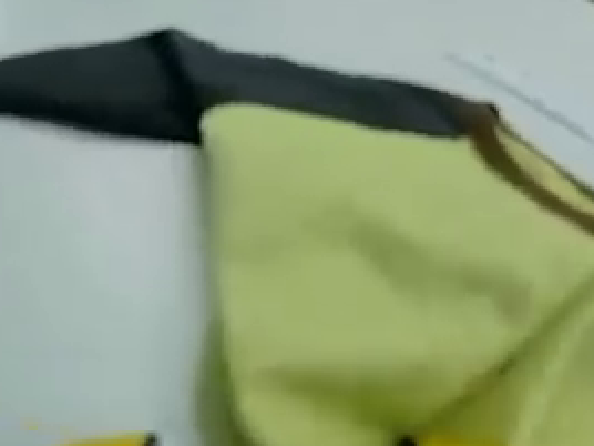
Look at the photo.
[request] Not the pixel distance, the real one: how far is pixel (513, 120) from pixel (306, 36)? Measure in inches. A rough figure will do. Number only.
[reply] 7
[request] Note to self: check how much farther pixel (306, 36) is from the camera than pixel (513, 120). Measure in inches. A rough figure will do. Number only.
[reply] 2
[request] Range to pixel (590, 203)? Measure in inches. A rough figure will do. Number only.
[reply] 9
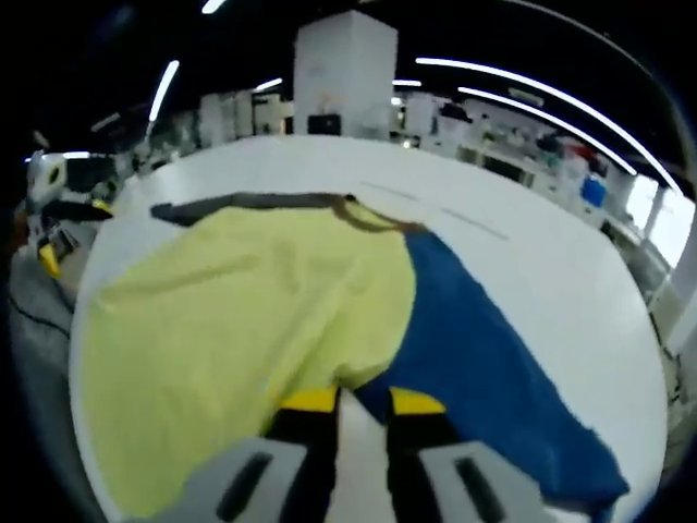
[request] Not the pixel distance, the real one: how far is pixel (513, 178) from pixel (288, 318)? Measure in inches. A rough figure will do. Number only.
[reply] 128
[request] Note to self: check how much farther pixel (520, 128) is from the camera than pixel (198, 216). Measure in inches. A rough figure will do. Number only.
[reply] 133
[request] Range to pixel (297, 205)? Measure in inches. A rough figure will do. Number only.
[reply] 12
